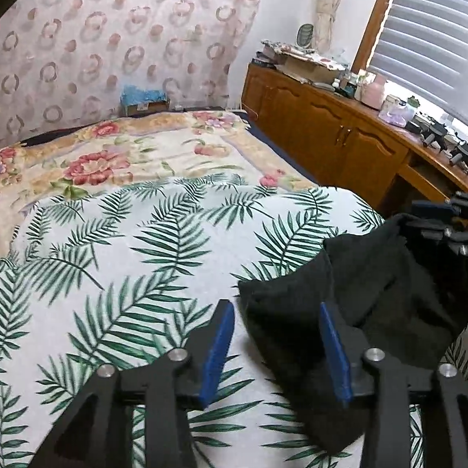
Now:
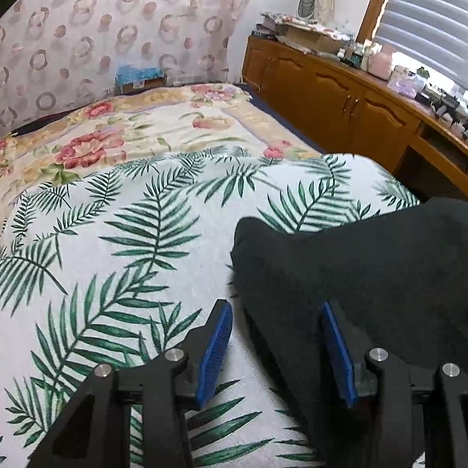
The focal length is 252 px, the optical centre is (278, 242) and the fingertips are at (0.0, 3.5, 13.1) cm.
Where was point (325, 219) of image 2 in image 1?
[308, 242]
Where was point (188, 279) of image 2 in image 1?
[201, 282]
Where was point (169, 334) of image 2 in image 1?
[188, 320]
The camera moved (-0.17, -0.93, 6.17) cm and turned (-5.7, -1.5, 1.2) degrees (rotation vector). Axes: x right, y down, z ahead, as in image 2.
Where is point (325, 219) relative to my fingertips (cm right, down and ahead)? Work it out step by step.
In image 1: (308, 242)
Lens distortion: too large to triangulate
Estimated depth ≈ 22.8 cm
Right of the camera = (x - centre x) × depth / focal length = (325 - 278) × 22.8 / 252 = 4.3 cm
Down from the camera = (y - centre y) × depth / focal length = (219 - 242) × 22.8 / 252 = -2.1 cm
From the fingertips = (right, down, depth) - fingertips = (4.3, -2.1, 22.8) - (0.0, 3.5, 13.1) = (4.3, -5.6, 9.7) cm
Between the fingers? no
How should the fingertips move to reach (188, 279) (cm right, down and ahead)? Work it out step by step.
In image 1: (201, 282)
Lens distortion: small
Corrected for the turn = (201, 282) rotated by (5.7, 1.5, -1.2) degrees = (210, 258)
Disparity in x = 210 - 188 = 22 px
Pixels from centre = 210 - 278 = -68 px
Depth = (focal length × move right - pixels from centre × move ahead) / disparity = (252 × (-0.17) - (-68) × 6.17) / 22 = (-42.84 - (-419.56)) / 22 = 376.72 / 22 = 17.1 cm
Right of the camera ≈ -6.5 cm
Down from the camera ≈ 2.6 cm
From the fingertips = (right, down, depth) - fingertips = (-6.5, 2.6, 17.1) - (0.0, 3.5, 13.1) = (-6.5, -0.9, 4.0) cm
Between the fingers? no
